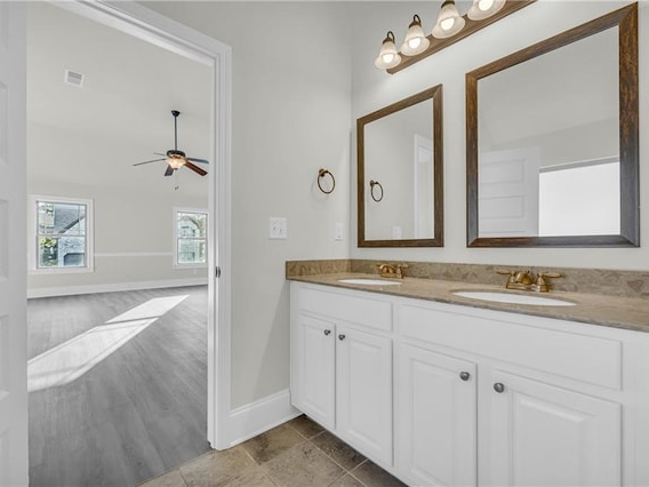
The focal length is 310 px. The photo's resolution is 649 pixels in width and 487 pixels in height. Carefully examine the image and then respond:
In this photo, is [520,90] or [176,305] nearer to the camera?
[520,90]

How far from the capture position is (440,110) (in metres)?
1.77

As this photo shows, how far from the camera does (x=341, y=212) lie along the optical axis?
219 centimetres

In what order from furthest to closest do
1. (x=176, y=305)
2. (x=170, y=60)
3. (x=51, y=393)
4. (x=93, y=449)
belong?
(x=176, y=305)
(x=170, y=60)
(x=51, y=393)
(x=93, y=449)

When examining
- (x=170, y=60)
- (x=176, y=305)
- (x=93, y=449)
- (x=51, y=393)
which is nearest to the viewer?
(x=93, y=449)

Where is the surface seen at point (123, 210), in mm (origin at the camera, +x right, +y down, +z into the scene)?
(-4402, -713, 6520)

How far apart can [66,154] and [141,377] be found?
5230mm

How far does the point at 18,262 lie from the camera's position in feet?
2.88

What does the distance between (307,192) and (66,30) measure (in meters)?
2.57

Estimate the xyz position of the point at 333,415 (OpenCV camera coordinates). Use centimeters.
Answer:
(4, 87, 157)

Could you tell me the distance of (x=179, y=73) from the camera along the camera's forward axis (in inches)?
126

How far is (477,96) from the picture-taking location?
64.7 inches

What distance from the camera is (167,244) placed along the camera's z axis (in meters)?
7.25

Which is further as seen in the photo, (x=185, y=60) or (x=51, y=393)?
(x=185, y=60)

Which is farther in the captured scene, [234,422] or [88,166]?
[88,166]

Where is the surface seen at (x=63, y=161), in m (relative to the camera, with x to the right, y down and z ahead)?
(-4.85, -1.51, 5.46)

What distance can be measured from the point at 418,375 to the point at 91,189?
7.26 metres

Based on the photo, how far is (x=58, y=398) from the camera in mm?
1974

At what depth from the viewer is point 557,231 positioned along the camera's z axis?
1.41 meters

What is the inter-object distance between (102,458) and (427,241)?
203 centimetres

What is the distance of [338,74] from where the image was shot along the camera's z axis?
2.18 metres

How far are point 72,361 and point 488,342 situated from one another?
3249mm

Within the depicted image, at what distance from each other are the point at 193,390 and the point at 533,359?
2.11 m
